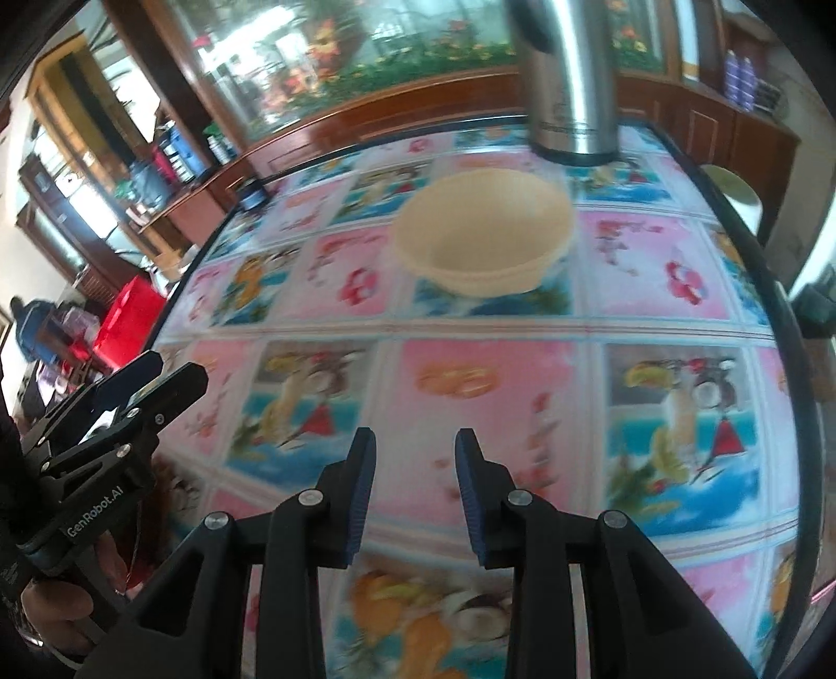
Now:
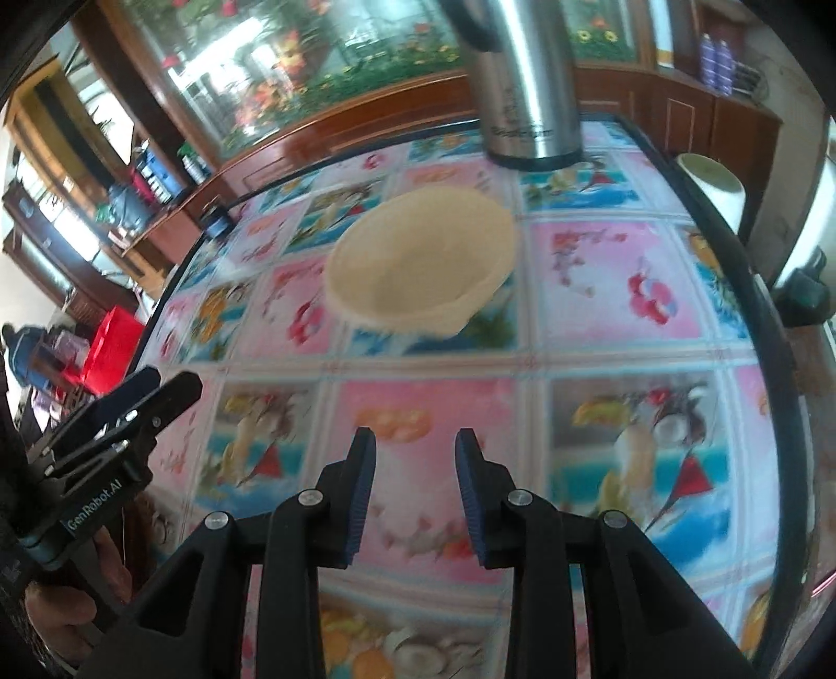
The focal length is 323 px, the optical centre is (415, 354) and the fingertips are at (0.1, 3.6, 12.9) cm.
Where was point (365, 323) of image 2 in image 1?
[426, 286]
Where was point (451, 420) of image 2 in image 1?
[515, 376]
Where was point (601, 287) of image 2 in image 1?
[642, 269]
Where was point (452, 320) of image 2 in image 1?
[513, 287]
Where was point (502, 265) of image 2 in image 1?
[560, 242]
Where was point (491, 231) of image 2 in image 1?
[548, 211]
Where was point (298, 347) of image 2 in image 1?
[352, 307]
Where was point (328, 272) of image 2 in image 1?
[383, 239]
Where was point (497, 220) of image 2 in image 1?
[555, 201]
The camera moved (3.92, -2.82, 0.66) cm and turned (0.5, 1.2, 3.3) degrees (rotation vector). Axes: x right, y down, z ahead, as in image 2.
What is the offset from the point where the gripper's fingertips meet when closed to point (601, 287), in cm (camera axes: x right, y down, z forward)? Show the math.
Same point in image 1: (642, 269)
Lens distortion: too large to triangulate
Depth ~ 20.6 cm
Right of the camera ~ 13.7 cm
Down from the camera ~ -4.9 cm
From the fingertips = (right, down, depth) - fingertips = (13.7, -4.9, 20.6) - (0.1, 3.6, 12.9) = (13.6, -8.5, 7.7) cm
Between the fingers? no
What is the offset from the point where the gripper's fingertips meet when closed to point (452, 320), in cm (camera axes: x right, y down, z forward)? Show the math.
Same point in image 1: (513, 287)
Lens distortion: too large to triangulate
Depth ~ 18.1 cm
Right of the camera = (x - centre x) * depth / focal length = (452 - 415) * 18.1 / 323 = 2.1 cm
Down from the camera = (y - centre y) * depth / focal length = (320 - 354) * 18.1 / 323 = -1.9 cm
From the fingertips = (right, down, depth) - fingertips = (2.1, -1.9, 18.1) - (0.1, 3.6, 12.9) = (2.0, -5.5, 5.2) cm
Between the fingers? no
